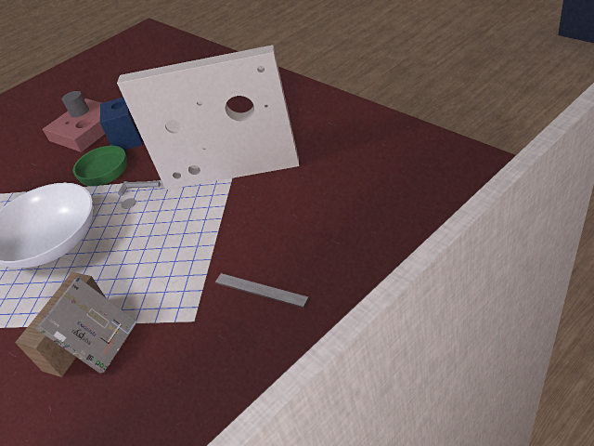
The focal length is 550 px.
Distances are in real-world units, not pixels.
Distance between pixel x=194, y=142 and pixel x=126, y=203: 14.9 cm
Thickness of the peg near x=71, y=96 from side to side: 3.6 cm
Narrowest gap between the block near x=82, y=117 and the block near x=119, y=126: 1.9 cm
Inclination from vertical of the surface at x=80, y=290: 36°
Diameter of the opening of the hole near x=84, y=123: 3.1 cm
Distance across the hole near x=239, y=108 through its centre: 4.0 cm
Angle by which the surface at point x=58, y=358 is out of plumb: 0°
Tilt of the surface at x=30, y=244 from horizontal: 2°
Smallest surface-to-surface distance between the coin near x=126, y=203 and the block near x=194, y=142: 4.8 cm
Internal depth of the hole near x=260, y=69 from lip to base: 0.8 cm
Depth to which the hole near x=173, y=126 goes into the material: 0.4 cm
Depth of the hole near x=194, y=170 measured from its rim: 1.5 cm
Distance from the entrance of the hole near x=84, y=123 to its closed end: 0.9 cm
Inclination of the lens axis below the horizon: 43°
